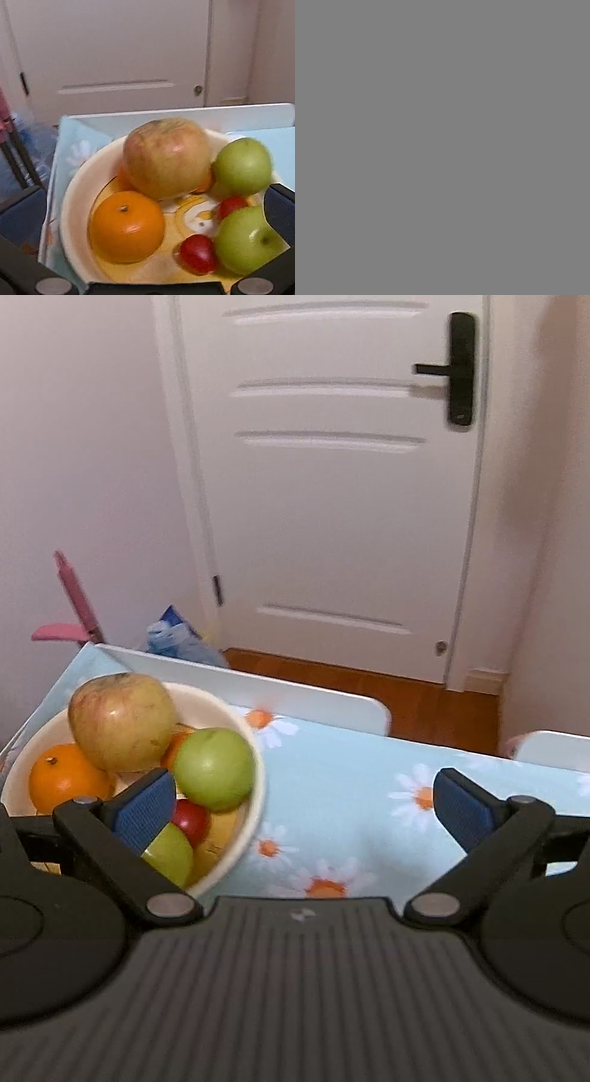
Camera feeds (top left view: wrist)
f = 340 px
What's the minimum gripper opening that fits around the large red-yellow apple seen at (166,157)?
7 centimeters
